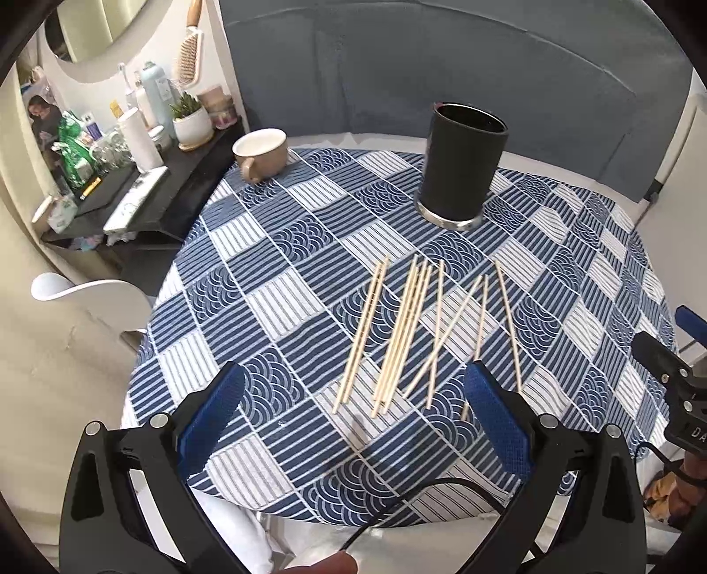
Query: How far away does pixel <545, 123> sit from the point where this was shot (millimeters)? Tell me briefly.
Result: From the lens, pixel <545, 123> is about 410 mm away.
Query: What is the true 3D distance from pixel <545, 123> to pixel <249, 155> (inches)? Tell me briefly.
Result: The actual distance between pixel <545, 123> and pixel <249, 155> is close to 24.5 in.
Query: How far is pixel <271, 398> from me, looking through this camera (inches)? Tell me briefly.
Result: Along the camera's viewing axis, pixel <271, 398> is 10.4 in out.
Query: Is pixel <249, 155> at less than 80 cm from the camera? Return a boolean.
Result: true
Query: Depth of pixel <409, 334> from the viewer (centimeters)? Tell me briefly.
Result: Looking through the camera, pixel <409, 334> is about 29.6 cm away.
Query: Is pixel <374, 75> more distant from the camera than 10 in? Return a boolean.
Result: true
